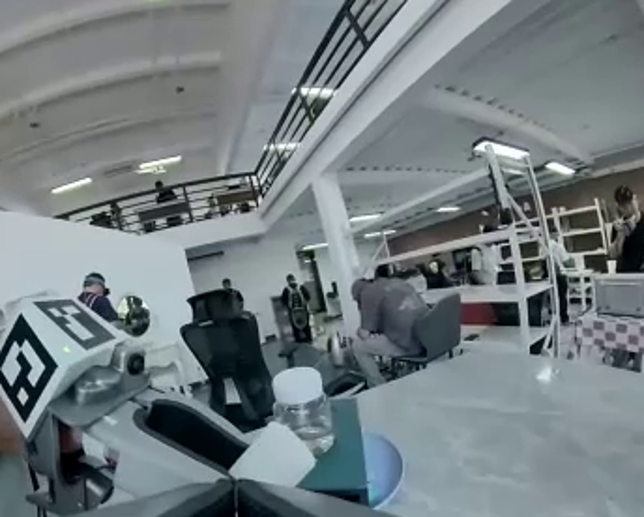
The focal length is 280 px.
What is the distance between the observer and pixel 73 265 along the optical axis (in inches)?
110.55

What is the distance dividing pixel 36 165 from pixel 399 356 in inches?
284.21

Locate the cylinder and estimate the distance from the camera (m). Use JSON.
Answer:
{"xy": [304, 413], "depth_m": 0.323}

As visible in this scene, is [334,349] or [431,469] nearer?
[431,469]

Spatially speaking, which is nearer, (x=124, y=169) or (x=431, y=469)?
(x=431, y=469)

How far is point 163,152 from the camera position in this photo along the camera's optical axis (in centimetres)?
557.4

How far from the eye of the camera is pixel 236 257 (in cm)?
562.7

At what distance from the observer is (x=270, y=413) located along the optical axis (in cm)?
149.2

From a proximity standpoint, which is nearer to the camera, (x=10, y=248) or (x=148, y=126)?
(x=10, y=248)

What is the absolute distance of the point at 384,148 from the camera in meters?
3.81

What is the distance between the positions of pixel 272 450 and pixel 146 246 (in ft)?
13.19

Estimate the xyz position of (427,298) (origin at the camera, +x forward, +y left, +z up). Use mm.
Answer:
(2535, -930, -319)

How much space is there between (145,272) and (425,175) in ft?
14.71

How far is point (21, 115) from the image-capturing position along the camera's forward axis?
320.8 cm

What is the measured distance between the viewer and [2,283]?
2176mm

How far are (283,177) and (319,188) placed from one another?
0.82m

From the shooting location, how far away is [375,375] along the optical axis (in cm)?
230.0

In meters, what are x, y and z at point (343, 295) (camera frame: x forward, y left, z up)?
(3.601, -0.274, -0.443)
